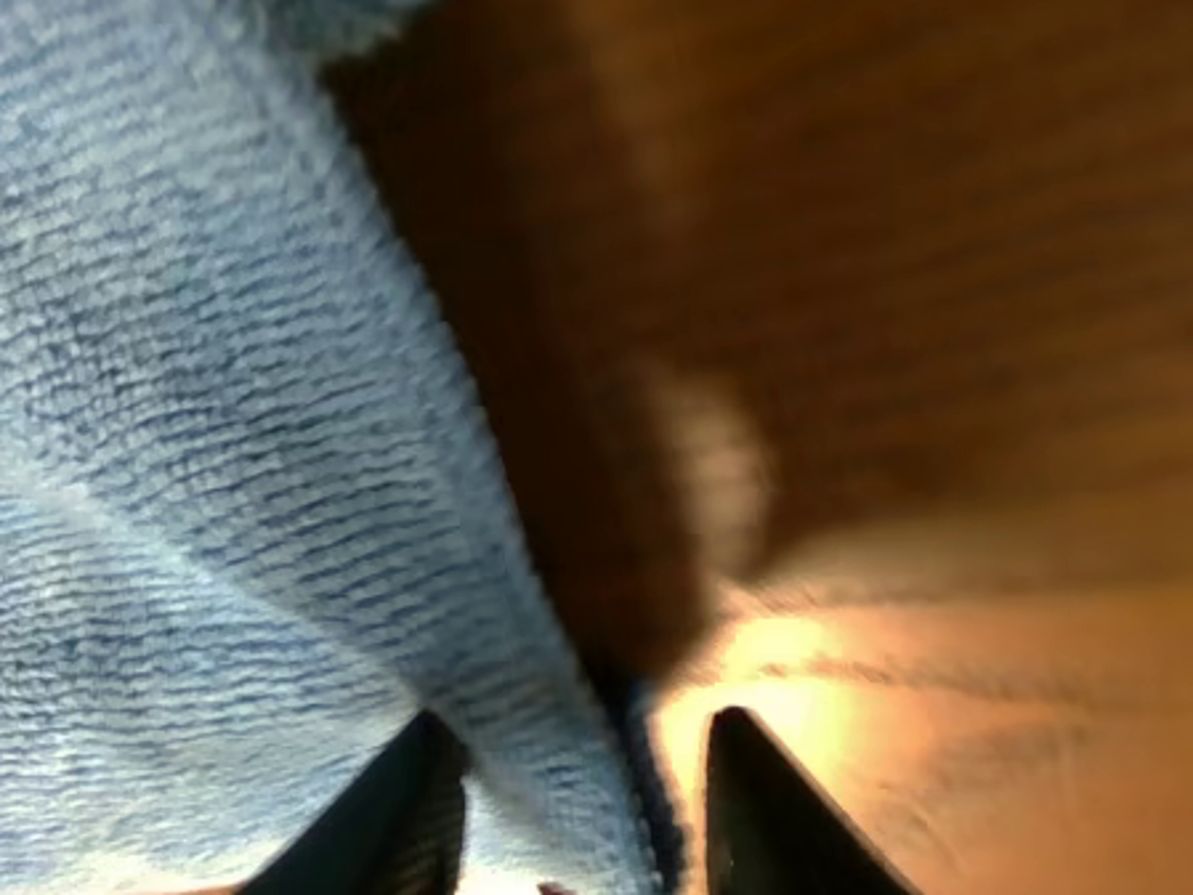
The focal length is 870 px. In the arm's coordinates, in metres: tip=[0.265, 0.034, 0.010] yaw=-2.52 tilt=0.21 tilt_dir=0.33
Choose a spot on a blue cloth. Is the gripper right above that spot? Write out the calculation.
Blue cloth: at (128, 543)
Spot straight below the gripper: (616, 646)
Error right in the picture: about -0.065 m
Error up in the picture: about 0.013 m
Picture right, in the arm's axes = (cos(yaw), sin(yaw)) = (cos(-2.52), sin(-2.52)) = (-0.813, -0.582)
Picture up, in the arm's axes = (-sin(yaw), cos(yaw)) = (0.582, -0.813)
Move = error right * picture right + error up * picture up = -0.065 * (-0.813, -0.582) + 0.013 * (0.582, -0.813) = (0.060, 0.027) m
Goal = tip + move = (0.265, 0.034) + (0.060, 0.027) = (0.325, 0.061) m
Distance to move = sqrt(0.060^2 + 0.027^2) = 0.066 m
Lined up (within 0.02 m)? 0.066 >= 0.02, so no
